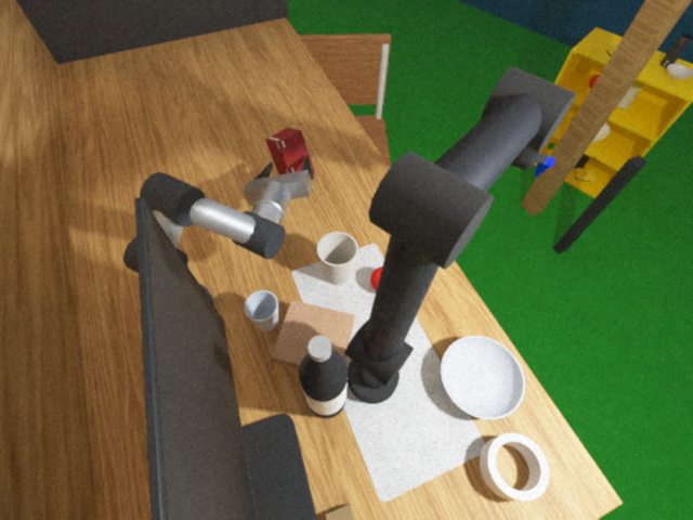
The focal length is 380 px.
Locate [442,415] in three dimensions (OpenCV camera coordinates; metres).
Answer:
(0.184, 0.299, 0.737)

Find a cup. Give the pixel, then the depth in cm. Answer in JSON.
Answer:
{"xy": [262, 309], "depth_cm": 83.1}

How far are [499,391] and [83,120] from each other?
136.6 cm

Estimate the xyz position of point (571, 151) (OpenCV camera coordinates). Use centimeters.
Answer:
(103.8, -50.3, 176.9)

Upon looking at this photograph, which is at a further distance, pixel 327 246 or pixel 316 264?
pixel 316 264

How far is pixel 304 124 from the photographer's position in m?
1.179

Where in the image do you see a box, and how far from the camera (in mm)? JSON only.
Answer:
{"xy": [306, 327], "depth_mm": 789}

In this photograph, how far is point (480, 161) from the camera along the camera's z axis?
1.213 feet

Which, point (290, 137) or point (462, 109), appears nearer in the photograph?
point (290, 137)

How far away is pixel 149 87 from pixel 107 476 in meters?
1.141

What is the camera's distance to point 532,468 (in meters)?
0.679

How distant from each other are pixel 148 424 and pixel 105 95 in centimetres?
129.6

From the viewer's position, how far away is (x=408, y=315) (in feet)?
1.545

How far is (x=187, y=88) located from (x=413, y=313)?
3.874ft

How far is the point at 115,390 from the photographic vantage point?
75.4 centimetres

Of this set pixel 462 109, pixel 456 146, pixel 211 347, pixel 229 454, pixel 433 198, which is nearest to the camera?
pixel 433 198

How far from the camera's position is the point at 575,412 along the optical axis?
1608mm

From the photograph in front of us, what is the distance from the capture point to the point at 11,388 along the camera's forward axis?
0.560 meters

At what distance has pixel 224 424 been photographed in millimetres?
532
